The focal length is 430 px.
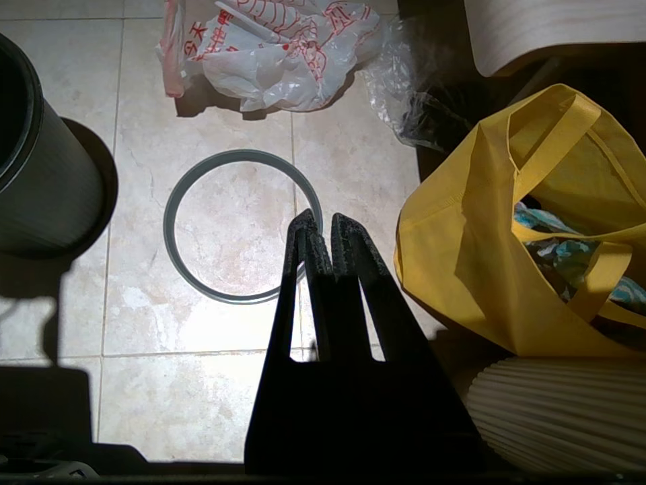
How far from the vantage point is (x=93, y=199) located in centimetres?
64.8

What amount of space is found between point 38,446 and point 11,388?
0.148 metres

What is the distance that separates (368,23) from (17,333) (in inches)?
29.45

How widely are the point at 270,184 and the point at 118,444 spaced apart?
463mm

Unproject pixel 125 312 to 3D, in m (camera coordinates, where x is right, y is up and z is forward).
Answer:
(-0.310, -0.110, 0.655)

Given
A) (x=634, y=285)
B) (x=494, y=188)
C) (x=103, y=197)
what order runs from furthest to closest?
(x=103, y=197), (x=634, y=285), (x=494, y=188)

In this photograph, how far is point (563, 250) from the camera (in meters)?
0.529

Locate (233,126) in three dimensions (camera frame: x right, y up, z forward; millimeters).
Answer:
(-158, 201, 744)

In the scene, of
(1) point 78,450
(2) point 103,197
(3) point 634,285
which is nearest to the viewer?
(3) point 634,285

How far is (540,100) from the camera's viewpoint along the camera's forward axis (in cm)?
39.6

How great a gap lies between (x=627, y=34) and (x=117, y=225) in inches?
26.72

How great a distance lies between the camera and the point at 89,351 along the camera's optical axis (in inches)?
25.01

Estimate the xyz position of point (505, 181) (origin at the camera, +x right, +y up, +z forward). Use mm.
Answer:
(170, 57, 417)

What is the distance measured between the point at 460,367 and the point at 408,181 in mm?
317

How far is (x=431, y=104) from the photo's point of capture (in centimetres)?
71.7

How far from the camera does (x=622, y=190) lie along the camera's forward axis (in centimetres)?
41.6

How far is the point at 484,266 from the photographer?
555 millimetres

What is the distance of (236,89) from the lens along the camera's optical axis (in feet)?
2.186

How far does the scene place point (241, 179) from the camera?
28.48 inches

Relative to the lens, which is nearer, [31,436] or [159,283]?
[31,436]

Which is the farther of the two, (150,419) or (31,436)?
(150,419)

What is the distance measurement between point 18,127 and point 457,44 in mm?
665

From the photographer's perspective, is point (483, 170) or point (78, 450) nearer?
point (483, 170)
